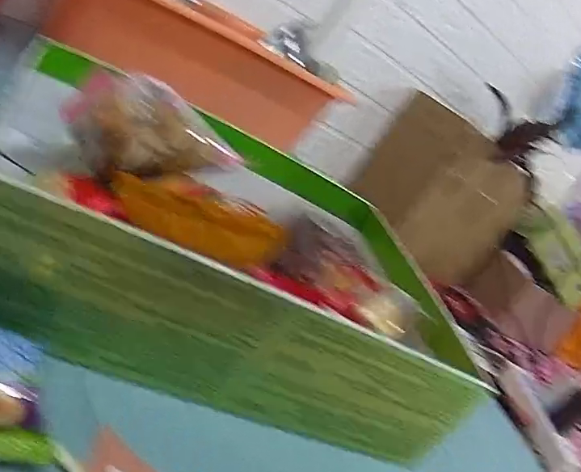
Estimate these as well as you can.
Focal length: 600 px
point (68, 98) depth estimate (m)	0.371
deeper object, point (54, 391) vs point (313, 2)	point (313, 2)
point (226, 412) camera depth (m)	0.268
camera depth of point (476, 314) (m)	1.001
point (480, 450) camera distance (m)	0.404
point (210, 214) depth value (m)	0.240
